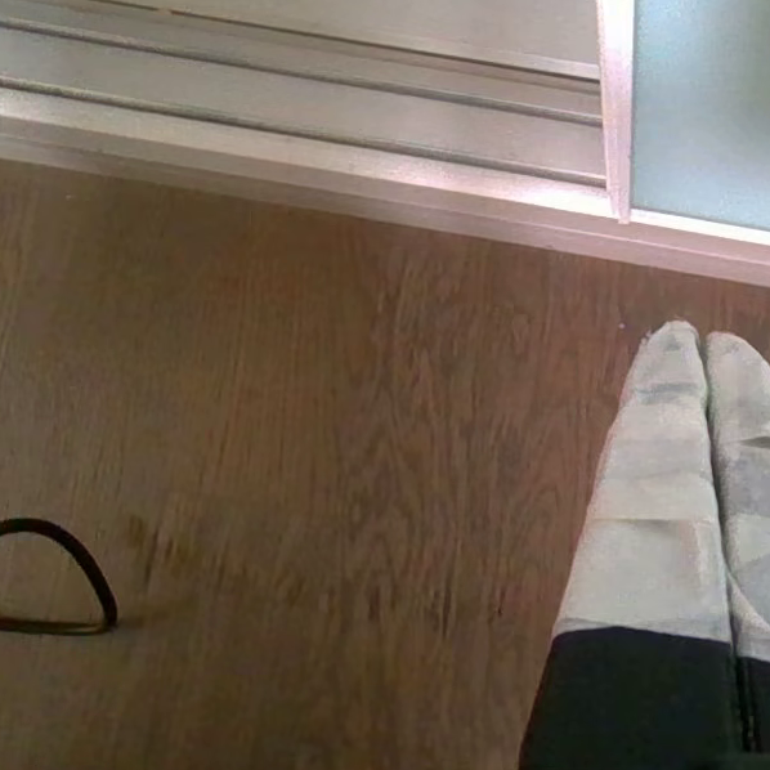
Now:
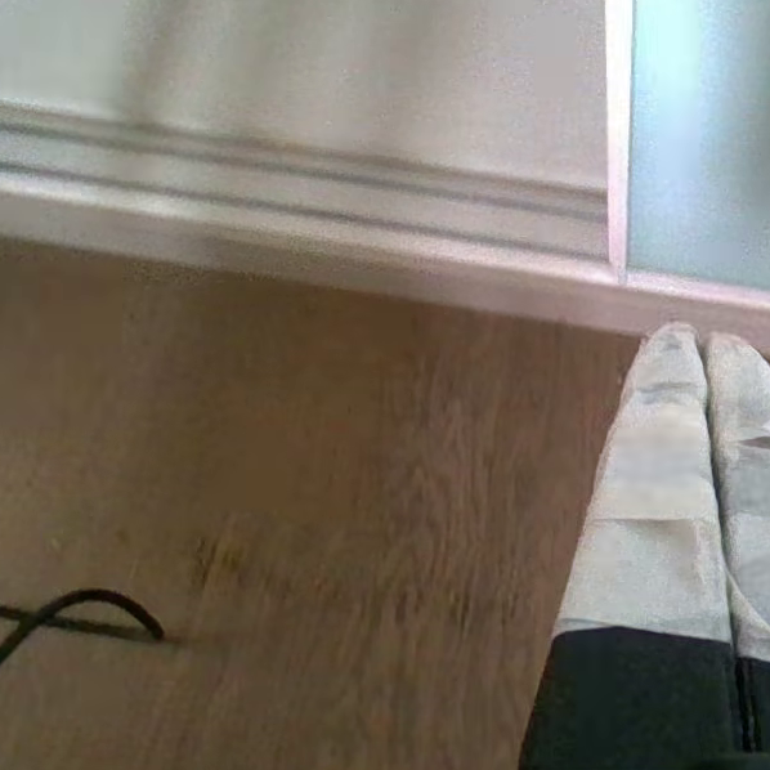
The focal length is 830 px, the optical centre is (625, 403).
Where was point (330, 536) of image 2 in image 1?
[287, 521]
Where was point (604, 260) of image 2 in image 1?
[601, 188]
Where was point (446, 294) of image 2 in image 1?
[403, 215]
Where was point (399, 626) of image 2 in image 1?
[374, 624]
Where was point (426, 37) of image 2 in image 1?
out of view
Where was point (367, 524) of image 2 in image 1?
[329, 507]
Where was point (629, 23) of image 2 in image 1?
out of view
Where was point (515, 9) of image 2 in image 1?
out of view
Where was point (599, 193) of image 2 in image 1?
[595, 83]
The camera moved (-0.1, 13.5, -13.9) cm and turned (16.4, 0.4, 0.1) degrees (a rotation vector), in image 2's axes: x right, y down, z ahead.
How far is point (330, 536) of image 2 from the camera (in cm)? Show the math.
Same point in image 1: (287, 521)
Lens distortion: small
Corrected for the turn = (287, 521) rotated by (-16.4, -0.4, -0.1) degrees = (250, 783)
Disparity in y = 783 - 536 = 247 px
Pixels from centre = 783 - 403 = 380 px
Depth = (focal length × move down - pixels from centre × move ahead) / disparity = (830 × 13.5 - 380 × (-13.9)) / 247 = (11205 - (-5282)) / 247 = 16487 / 247 = 66.7 cm
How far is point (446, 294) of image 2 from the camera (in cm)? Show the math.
Same point in image 1: (403, 215)
Lens distortion: small
Corrected for the turn = (403, 215) rotated by (-16.4, -0.4, -0.1) degrees = (402, 456)
Disparity in y = 456 - 294 = 162 px
Pixels from centre = 456 - 403 = 53 px
Depth = (focal length × move down - pixels from centre × move ahead) / disparity = (830 × 13.5 - 53 × (-13.9)) / 162 = (11205 - (-736.7)) / 162 = 11941.7 / 162 = 73.7 cm
